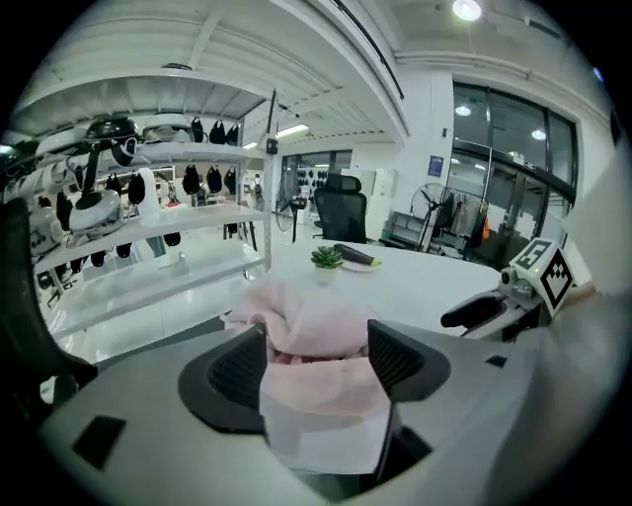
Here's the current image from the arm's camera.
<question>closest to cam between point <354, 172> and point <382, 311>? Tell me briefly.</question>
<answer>In the depth comparison of point <354, 172> and point <382, 311>, the closer one is point <382, 311>.</answer>
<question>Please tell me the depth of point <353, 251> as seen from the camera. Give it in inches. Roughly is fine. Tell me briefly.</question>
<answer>In this image, the depth of point <353, 251> is roughly 18 in.</answer>
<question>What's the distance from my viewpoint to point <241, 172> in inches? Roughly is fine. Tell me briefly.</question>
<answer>The camera is separated from point <241, 172> by 47 in.</answer>
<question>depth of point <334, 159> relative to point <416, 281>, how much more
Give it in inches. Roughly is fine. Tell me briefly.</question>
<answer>The difference in camera distance, point <334, 159> minus point <416, 281>, is 142 in.</answer>
